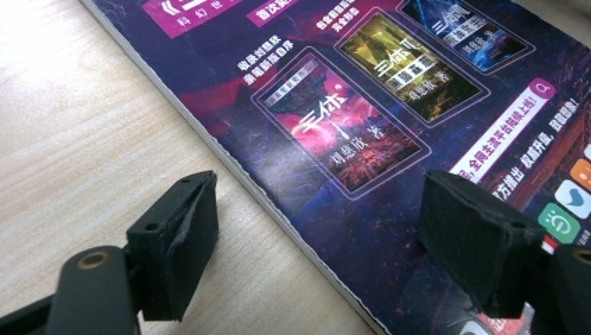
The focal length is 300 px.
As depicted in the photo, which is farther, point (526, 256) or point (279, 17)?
point (279, 17)

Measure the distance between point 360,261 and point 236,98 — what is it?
7.6 centimetres

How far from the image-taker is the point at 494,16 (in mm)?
162

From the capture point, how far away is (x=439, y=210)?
80mm

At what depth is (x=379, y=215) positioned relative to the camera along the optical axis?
106 millimetres

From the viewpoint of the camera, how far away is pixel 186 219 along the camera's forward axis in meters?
0.071

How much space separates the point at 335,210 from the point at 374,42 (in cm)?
8.7

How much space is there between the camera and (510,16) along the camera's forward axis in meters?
0.164

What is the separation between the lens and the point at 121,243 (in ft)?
0.325

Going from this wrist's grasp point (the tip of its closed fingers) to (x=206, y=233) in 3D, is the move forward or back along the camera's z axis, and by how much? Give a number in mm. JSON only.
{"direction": "back", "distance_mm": 32}

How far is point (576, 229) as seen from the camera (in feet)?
0.364

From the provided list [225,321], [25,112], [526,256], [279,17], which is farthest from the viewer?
[279,17]

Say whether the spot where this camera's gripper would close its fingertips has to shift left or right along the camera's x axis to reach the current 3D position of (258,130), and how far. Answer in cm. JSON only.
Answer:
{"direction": "left", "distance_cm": 2.4}

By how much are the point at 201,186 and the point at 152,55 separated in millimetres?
73

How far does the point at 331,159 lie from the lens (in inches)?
4.46

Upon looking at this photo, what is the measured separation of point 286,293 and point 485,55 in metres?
0.145

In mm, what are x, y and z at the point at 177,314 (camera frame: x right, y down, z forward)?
(-26, 32, 66)

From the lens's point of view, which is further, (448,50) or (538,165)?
(448,50)

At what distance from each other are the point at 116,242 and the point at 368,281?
83 mm

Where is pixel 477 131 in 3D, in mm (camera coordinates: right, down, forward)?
(76, -15, 127)

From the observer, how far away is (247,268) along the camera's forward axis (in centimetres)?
10.0

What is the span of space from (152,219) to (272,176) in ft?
0.159

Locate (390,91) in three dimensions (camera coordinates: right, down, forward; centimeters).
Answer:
(4.1, -3.3, 13.1)

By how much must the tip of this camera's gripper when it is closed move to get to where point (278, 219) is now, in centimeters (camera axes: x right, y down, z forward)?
(-1.6, 1.0, -0.9)

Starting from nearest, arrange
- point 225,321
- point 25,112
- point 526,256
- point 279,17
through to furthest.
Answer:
point 526,256 < point 225,321 < point 25,112 < point 279,17

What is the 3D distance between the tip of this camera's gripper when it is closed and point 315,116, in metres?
0.029

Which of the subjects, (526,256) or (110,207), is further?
(110,207)
